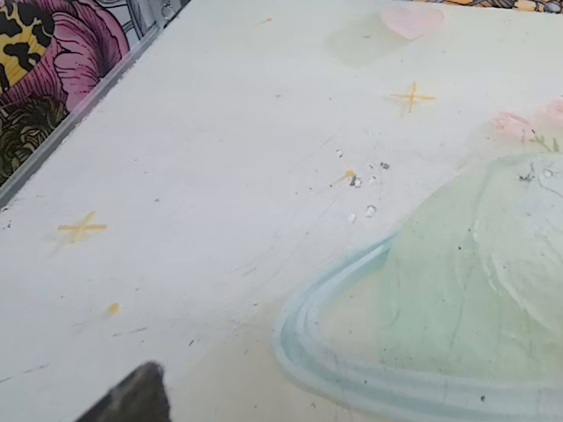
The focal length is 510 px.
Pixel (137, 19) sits 496 millimeters from the camera.
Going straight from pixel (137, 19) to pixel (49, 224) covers 243 millimeters.
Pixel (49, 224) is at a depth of 320 millimeters.
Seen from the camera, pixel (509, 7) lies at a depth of 406 millimeters.
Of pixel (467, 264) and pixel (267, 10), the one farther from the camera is pixel (267, 10).
